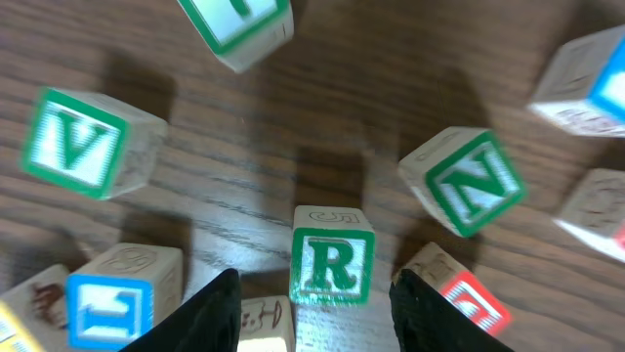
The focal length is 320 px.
Prompt: sideways + vertical offset from gripper axis to the green-lettered block at (333, 231)
Measure in cm. Digits only. Count right and down as positive.
Response: +0.8, -0.4

Prompt: Given the gripper's current pointing direction, how far ahead of the fingertips is the green-lettered block at (333, 231)? Measure in cm. Digits only.
Response: 2.3

